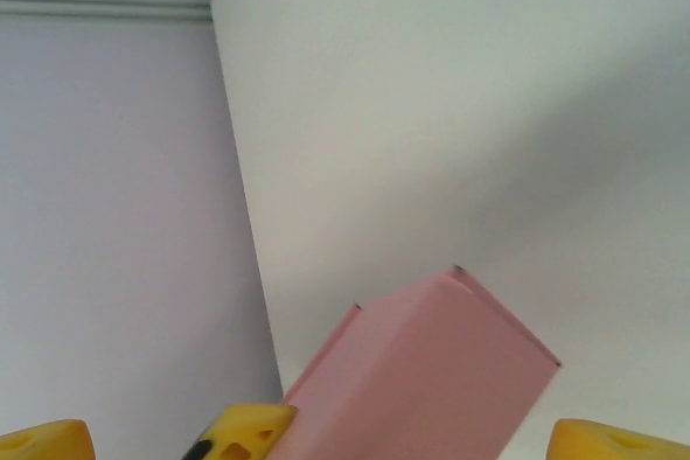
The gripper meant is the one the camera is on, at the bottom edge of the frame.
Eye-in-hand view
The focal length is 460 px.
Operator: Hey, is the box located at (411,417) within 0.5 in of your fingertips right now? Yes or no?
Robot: No
